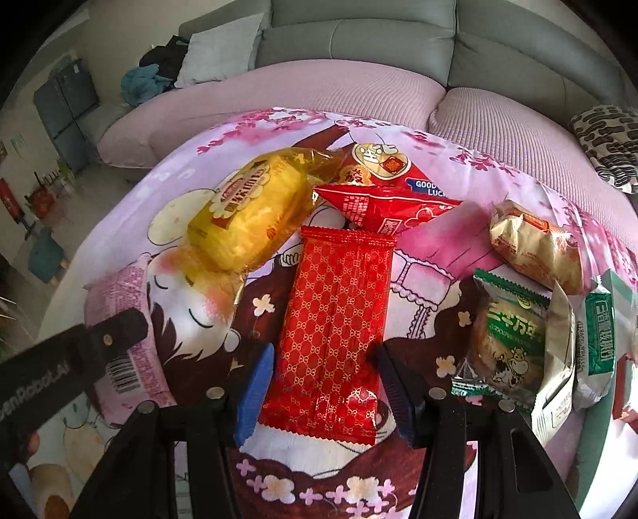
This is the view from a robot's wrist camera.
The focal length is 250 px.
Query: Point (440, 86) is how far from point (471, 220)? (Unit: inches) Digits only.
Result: 29
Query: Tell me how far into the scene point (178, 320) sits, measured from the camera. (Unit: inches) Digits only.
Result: 5
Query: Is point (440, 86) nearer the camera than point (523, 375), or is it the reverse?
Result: point (523, 375)
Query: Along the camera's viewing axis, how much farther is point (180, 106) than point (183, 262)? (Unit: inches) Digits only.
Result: 14
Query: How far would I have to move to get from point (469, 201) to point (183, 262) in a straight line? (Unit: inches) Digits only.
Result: 9
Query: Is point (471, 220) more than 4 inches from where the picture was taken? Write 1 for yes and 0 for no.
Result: 1
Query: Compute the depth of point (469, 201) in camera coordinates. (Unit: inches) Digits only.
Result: 7
